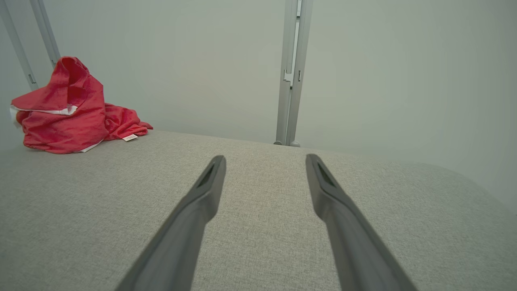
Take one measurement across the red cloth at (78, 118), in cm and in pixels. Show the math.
Physical span: about 16.7 cm
Opposite edges: (49, 151), (103, 92)
Span in pixels = sqrt((103 - 49)^2 + (151 - 92)^2) = 80 px
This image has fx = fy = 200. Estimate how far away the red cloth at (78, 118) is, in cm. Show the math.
Distance from the camera = focal length * physical span / span in pixels = 200 * 16.7 / 80 = 41.8 cm
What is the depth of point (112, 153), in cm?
40.0
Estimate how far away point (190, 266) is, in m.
0.064
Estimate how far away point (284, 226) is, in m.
0.254
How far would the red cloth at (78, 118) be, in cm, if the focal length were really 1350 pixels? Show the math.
Distance from the camera = focal length * physical span / span in pixels = 1350 * 16.7 / 80 = 281.8 cm
